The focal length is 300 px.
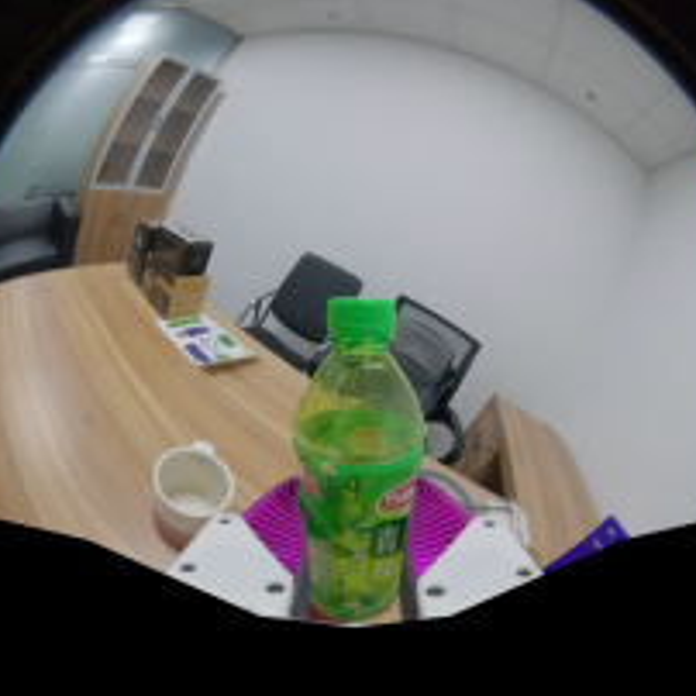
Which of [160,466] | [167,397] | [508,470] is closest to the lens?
[160,466]

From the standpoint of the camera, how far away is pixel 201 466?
0.797ft

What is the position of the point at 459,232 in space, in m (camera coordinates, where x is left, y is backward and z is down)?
(-0.562, -1.373, -0.588)

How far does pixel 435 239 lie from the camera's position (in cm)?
142.5

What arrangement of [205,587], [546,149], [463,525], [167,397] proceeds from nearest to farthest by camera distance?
[205,587], [463,525], [167,397], [546,149]

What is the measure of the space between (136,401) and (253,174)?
6.197ft

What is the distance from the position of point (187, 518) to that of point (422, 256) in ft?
4.954

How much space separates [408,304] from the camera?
4.180 ft

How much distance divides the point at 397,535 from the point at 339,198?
171.7 centimetres

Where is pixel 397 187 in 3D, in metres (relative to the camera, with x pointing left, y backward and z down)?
(-0.260, -1.427, -0.855)

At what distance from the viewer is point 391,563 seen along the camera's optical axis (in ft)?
0.339

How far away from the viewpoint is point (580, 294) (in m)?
1.199

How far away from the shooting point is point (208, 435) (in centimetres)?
35.2

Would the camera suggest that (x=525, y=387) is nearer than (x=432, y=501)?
No

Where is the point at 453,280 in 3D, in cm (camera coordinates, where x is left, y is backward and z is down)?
(-53.1, -144.0, -34.4)

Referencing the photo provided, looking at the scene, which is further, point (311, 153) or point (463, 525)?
point (311, 153)

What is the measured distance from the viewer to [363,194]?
1500 mm

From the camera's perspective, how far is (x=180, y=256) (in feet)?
1.570

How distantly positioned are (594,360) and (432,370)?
3.102 feet

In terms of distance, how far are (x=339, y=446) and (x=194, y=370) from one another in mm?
439

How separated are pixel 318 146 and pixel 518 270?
4.413 ft

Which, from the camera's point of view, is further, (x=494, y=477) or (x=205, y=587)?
(x=494, y=477)

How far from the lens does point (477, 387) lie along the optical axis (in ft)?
4.921
